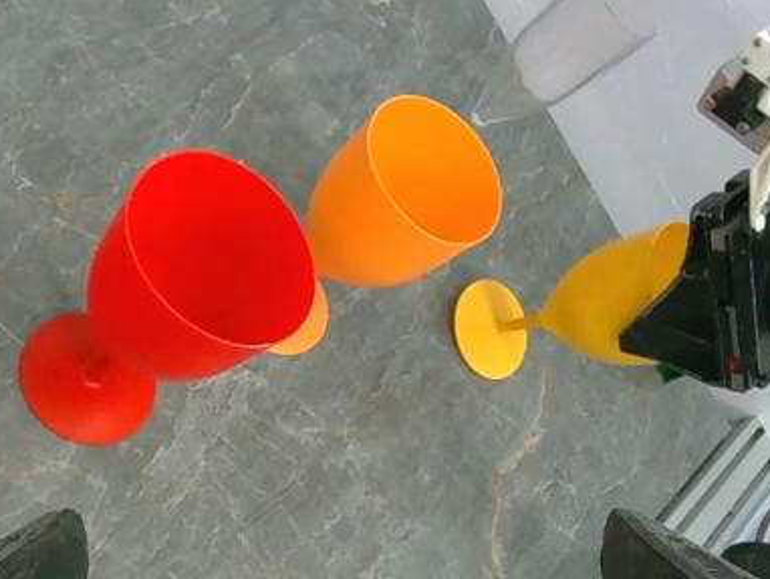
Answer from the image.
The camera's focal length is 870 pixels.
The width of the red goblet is 7.1 cm.
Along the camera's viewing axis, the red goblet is 39.5 cm out.
